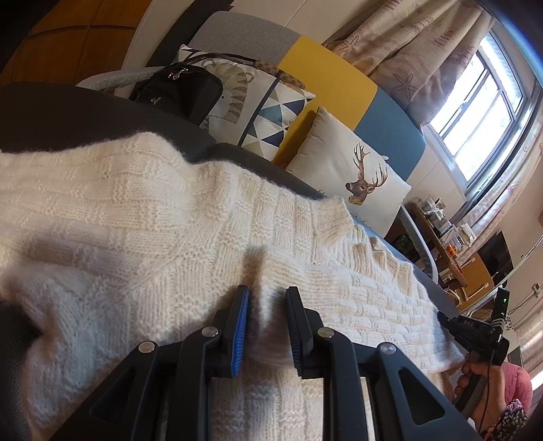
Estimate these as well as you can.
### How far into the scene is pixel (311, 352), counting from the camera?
7.1 centimeters.

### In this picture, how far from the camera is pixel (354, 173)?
64.5 centimeters.

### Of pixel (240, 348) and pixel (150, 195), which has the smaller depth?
Pixel (240, 348).

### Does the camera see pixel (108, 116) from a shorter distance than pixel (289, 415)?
Nope.

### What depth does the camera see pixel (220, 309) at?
9.4 centimeters.

